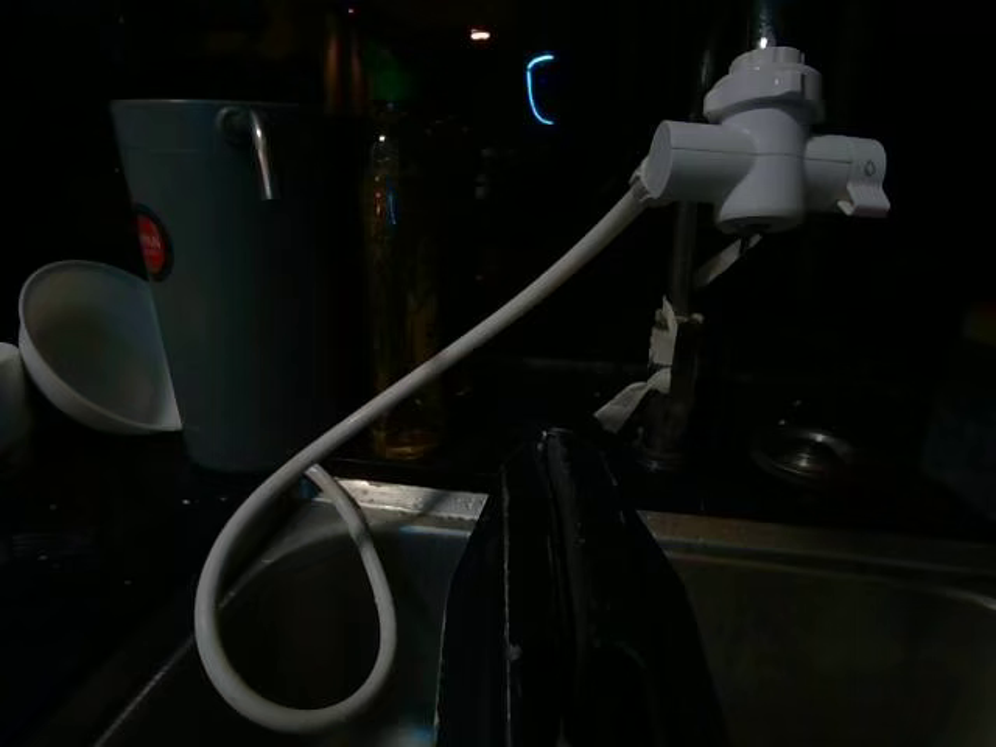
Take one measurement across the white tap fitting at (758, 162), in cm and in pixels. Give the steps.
True size ~ 6.2 cm
Edge pixels: (743, 55), (768, 231)
Apparent size = sqrt((768 - 743)**2 + (231 - 55)**2) = 178 px
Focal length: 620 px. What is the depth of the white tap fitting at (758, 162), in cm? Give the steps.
Depth = focal length * true size / apparent size = 620 * 6.2 / 178 = 21.6 cm
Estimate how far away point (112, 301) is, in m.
0.485
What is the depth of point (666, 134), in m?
0.215
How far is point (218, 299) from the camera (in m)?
0.375
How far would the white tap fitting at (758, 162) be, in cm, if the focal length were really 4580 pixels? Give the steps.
Depth = focal length * true size / apparent size = 4580 * 6.2 / 178 = 159.5 cm
